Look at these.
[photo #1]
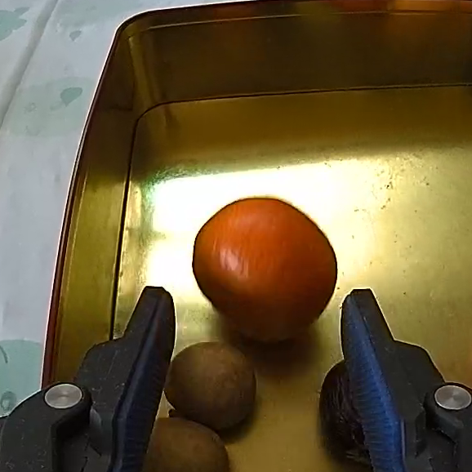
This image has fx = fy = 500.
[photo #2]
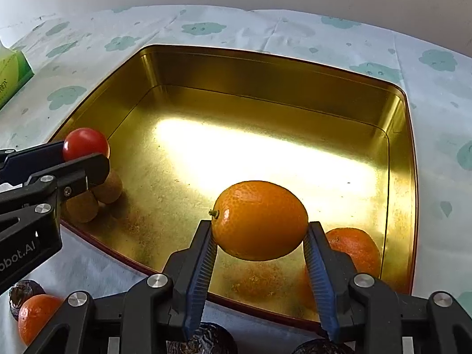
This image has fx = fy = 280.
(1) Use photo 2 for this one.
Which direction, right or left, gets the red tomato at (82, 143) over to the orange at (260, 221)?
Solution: right
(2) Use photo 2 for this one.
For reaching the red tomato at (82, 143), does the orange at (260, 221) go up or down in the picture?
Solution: up
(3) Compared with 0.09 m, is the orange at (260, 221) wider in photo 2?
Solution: no
